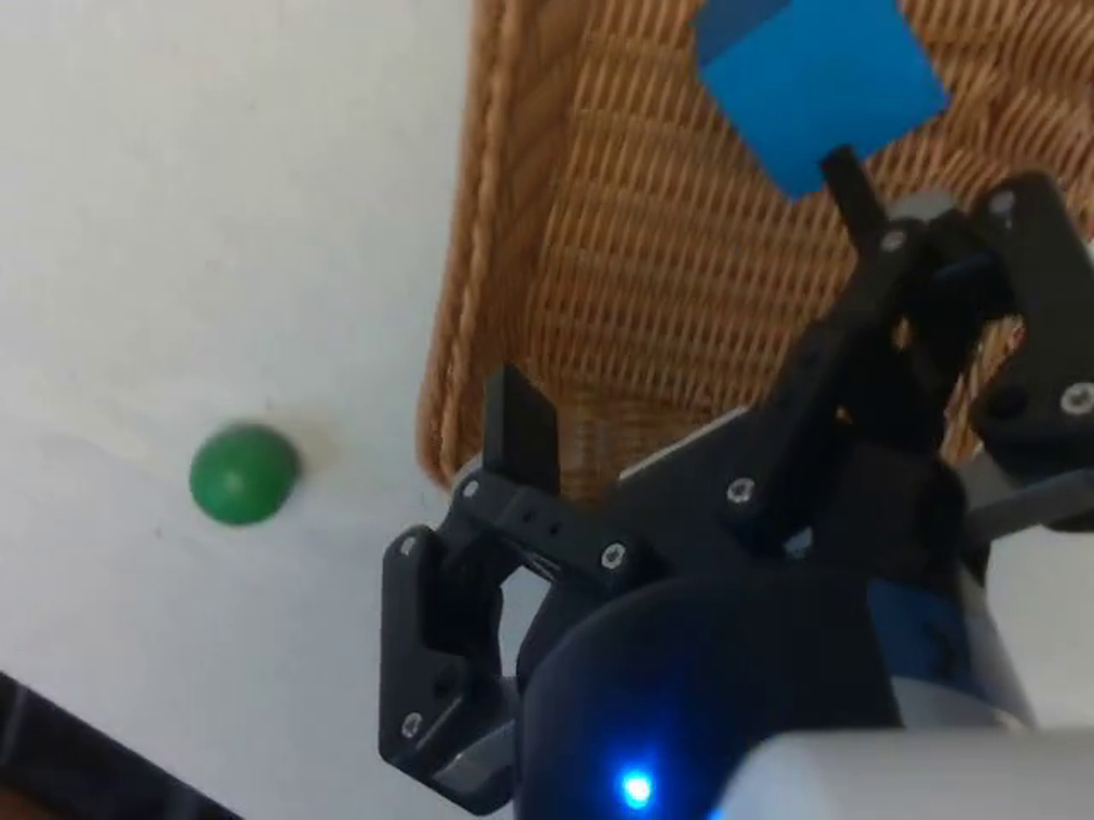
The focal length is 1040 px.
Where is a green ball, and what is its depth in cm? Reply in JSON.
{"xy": [245, 470], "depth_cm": 44.3}
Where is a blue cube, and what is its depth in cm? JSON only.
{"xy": [811, 77], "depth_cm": 27.8}
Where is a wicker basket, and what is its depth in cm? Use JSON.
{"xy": [628, 263], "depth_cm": 38.2}
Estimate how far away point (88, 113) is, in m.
0.381
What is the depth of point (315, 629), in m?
0.557
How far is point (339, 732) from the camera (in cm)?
61.5
